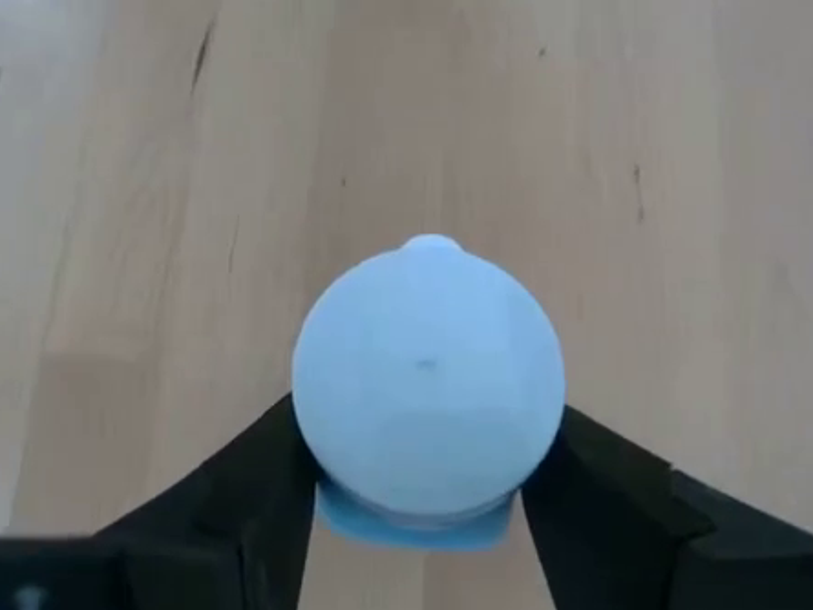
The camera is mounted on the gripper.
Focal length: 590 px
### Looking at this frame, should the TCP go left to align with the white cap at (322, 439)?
yes

